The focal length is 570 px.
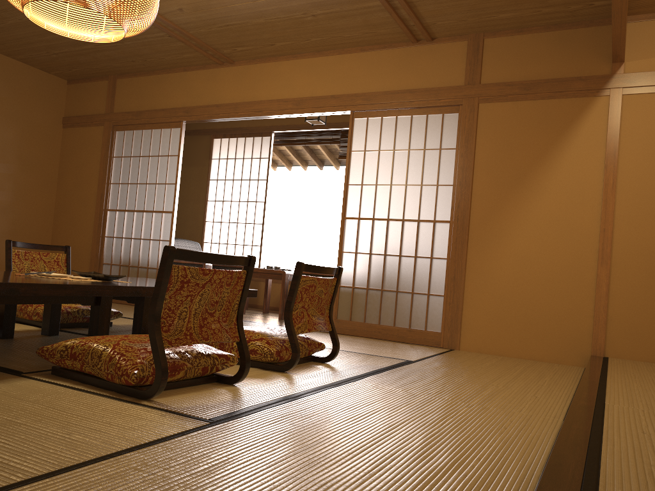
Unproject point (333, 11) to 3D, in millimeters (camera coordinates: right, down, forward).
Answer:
(46, -1872, 4331)

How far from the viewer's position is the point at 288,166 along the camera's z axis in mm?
9106

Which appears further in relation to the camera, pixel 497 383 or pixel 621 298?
pixel 621 298

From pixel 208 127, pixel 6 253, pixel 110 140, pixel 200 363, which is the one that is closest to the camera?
pixel 200 363

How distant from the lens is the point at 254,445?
1.58 meters

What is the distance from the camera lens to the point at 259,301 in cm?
723

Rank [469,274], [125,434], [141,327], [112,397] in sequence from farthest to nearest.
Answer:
[469,274], [141,327], [112,397], [125,434]

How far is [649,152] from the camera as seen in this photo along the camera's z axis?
12.8ft

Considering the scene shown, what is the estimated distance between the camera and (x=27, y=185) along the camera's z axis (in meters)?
6.28

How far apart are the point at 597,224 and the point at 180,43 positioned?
3884mm

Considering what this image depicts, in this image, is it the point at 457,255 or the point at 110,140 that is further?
the point at 110,140

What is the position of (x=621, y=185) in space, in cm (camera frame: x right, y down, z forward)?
(205, -50, 396)

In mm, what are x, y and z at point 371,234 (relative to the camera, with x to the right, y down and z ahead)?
(377, -191, 4805)

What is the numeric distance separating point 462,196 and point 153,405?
10.4 ft

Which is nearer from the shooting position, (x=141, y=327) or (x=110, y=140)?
(x=141, y=327)

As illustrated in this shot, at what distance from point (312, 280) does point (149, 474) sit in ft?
5.40

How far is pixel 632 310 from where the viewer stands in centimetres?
388

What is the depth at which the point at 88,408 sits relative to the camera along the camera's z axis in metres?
1.82

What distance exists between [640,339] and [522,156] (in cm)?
153

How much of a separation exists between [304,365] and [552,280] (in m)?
2.11

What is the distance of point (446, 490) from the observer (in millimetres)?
1363

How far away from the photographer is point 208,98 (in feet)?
18.6

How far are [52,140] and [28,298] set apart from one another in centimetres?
477
